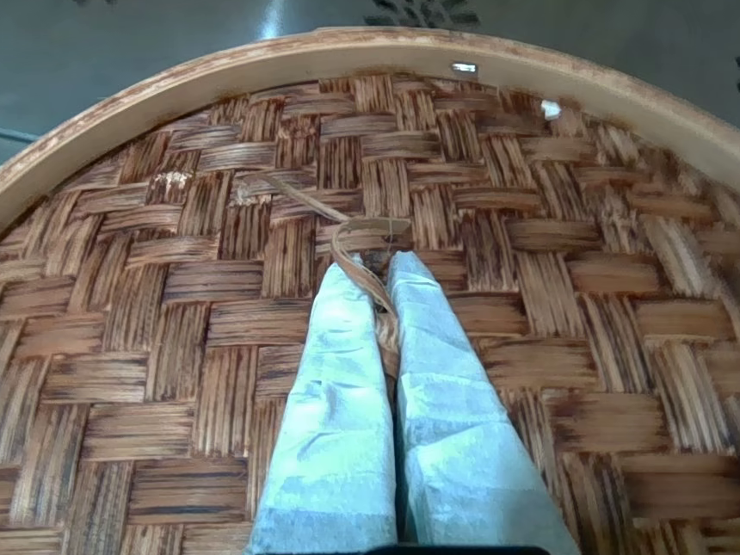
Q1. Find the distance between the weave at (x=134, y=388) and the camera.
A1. 13.5 centimetres

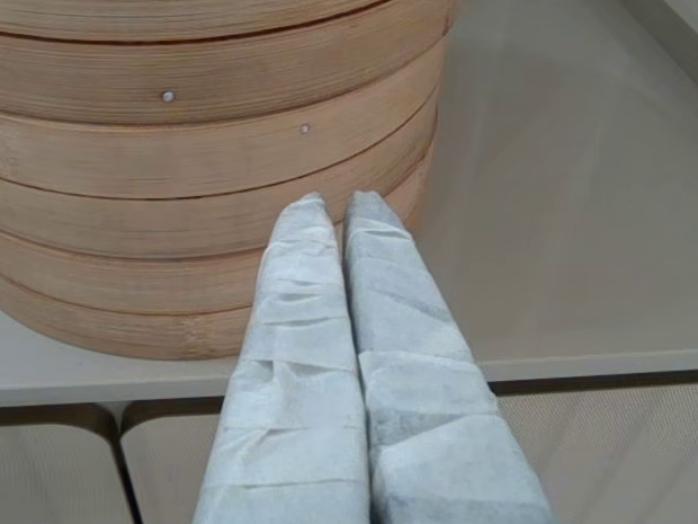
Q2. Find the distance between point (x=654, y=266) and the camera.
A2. 40.7 centimetres

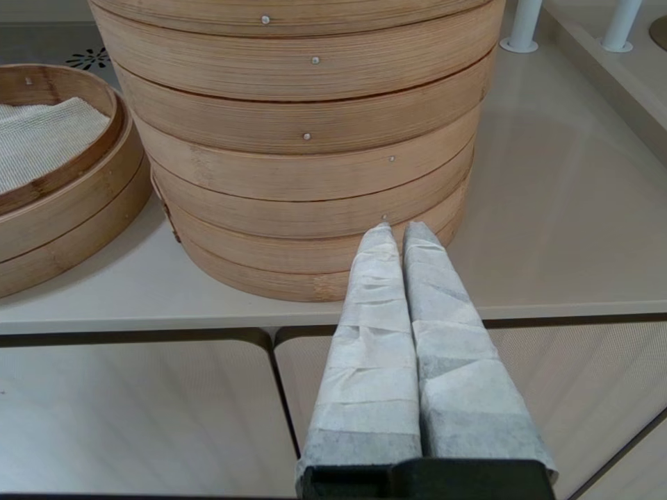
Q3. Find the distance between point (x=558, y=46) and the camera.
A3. 61.8 centimetres

